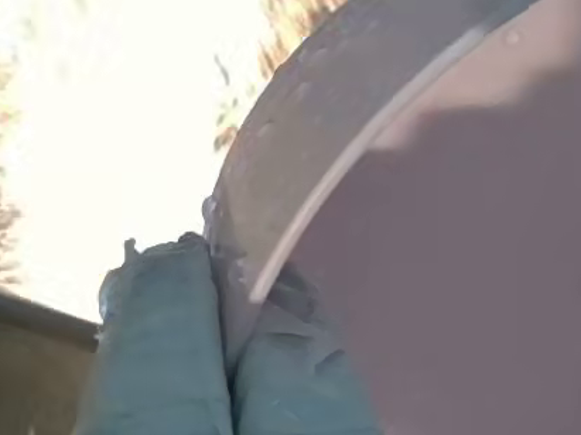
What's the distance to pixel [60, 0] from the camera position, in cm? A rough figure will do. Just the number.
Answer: 48
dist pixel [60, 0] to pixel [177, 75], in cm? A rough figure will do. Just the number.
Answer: 7
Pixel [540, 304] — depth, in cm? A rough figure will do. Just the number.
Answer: 20
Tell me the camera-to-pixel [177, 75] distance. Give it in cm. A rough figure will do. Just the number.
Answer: 48
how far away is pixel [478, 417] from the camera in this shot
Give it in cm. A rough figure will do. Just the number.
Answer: 20
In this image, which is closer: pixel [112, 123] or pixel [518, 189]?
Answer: pixel [518, 189]
